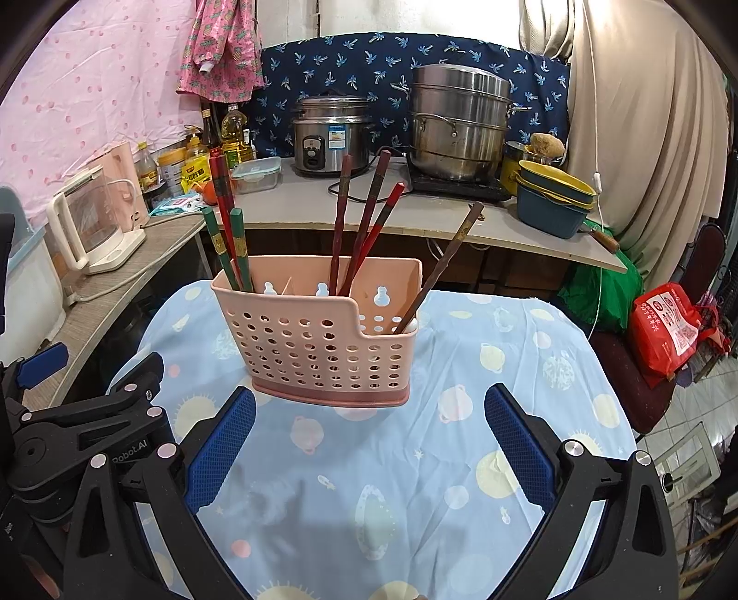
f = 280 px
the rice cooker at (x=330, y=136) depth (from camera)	70.1 centimetres.
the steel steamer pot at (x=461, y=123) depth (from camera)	55.7 centimetres.
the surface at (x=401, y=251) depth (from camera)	65.8 centimetres.
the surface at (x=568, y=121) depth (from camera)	66.1 centimetres.
